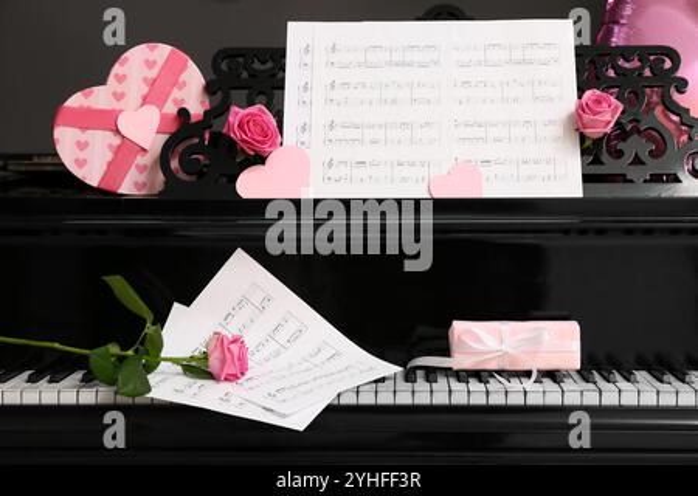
Distance, the pink paper heart at pixel (276, 175) to the pink gift box with ribbon at pixel (129, 120)? I need it in m.
=> approx 0.23 m
What is the distance between the camera and the pink gift box with ribbon at pixel (129, 120)? I need it in m.
=> It's 1.86 m away.
what is distance of the pink rose at pixel (253, 129) to the camera
I need it in m.
=> It's 1.80 m away.
What is the distance between the camera and the pink paper heart at pixel (276, 175)? I need it in m.
=> It's 1.83 m away.
